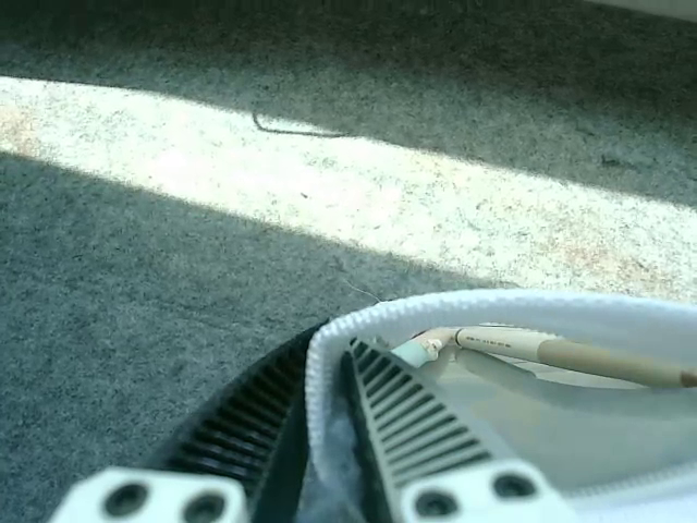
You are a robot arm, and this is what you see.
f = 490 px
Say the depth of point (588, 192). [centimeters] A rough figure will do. ~31 cm.
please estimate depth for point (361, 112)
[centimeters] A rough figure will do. ~32 cm.
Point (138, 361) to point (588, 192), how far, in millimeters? ~284 mm.
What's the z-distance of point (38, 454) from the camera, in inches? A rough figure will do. ~10 in.
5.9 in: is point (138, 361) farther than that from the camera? Yes.
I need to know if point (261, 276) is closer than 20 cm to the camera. No.
